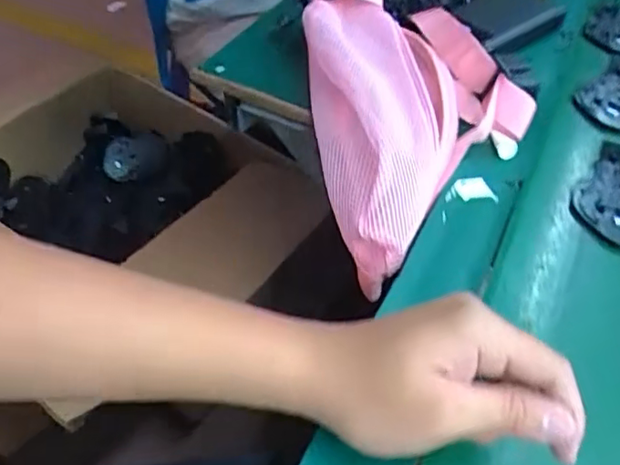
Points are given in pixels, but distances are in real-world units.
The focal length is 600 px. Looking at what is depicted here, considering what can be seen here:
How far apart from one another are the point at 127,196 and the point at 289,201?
0.39m

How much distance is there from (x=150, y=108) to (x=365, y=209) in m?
0.78

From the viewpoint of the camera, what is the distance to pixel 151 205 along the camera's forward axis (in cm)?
110.0

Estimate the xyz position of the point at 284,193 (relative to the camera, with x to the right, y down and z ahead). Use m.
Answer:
(-0.037, -0.057, 0.888)

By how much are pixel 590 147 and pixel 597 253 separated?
0.12m

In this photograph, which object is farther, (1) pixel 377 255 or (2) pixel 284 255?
(2) pixel 284 255

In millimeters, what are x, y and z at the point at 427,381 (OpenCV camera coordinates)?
(50, 64, 256)

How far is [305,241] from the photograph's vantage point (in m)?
0.86

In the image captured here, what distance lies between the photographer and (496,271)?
0.41 metres

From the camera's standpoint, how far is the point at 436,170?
17.86 inches

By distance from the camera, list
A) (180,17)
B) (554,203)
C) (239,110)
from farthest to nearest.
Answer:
(180,17), (239,110), (554,203)

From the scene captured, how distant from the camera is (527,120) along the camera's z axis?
19.42 inches

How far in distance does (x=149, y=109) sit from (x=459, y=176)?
0.79m

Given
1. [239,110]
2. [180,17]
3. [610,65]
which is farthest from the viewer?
[180,17]

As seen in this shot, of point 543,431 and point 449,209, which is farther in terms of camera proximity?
point 449,209

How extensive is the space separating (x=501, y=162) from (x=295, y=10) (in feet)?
0.81

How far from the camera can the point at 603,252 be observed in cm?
43.0

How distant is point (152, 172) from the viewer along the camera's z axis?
3.561 feet

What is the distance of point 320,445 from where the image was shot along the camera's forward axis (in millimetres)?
299

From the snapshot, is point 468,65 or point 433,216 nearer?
point 433,216

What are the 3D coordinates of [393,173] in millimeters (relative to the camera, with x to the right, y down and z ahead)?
(59, -42, 426)

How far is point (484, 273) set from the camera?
40.8 centimetres

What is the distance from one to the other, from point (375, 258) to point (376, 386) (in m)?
0.16
